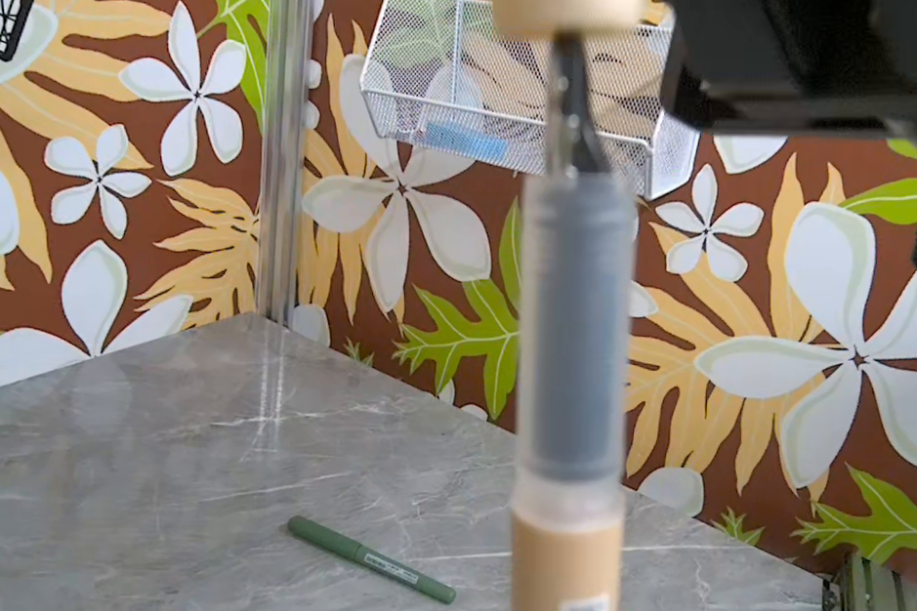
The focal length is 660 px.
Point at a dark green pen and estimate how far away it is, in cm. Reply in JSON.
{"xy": [371, 562], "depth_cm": 49.2}
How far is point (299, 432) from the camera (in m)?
0.616
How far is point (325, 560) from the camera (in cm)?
48.7
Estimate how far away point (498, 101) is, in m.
0.654
